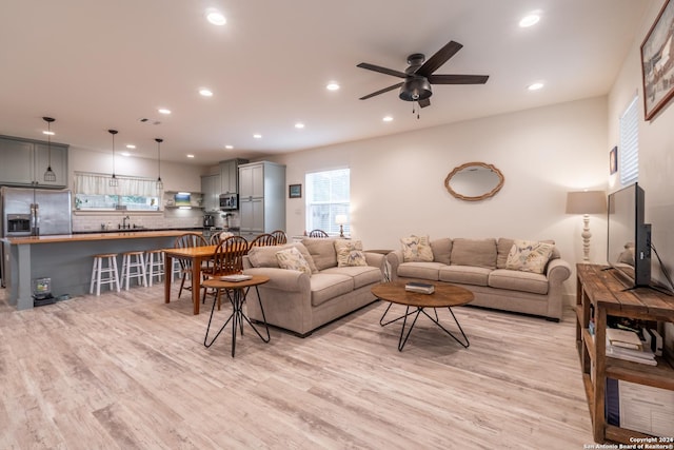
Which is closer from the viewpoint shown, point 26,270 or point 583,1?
point 583,1

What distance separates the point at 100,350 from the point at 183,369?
998 millimetres

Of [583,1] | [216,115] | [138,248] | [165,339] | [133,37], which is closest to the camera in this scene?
[583,1]

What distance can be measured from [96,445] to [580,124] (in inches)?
221

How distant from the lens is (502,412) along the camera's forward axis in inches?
73.7

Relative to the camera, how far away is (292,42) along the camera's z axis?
2.61 metres

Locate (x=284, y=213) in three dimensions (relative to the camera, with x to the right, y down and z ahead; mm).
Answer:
(-1226, -272, 7184)

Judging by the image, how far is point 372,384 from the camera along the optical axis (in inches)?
86.3

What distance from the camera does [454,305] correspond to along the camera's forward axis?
2537 mm

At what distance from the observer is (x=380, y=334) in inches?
121

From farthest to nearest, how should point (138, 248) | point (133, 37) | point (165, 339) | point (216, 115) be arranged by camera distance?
point (138, 248) → point (216, 115) → point (165, 339) → point (133, 37)

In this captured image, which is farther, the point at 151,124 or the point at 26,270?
the point at 151,124

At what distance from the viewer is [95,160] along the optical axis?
677 centimetres

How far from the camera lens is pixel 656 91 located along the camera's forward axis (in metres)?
2.09

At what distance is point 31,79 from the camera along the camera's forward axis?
10.7 ft

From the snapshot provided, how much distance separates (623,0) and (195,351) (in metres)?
4.30

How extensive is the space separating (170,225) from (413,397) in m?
7.83

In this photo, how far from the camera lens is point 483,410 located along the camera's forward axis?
189 cm

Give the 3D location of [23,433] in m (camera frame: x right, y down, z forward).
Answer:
(-1.75, 1.17, 1.71)

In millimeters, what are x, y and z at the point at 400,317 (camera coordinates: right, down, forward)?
(714, 1039, 3424)

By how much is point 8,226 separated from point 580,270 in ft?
26.8

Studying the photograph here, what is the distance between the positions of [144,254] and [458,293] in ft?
17.2
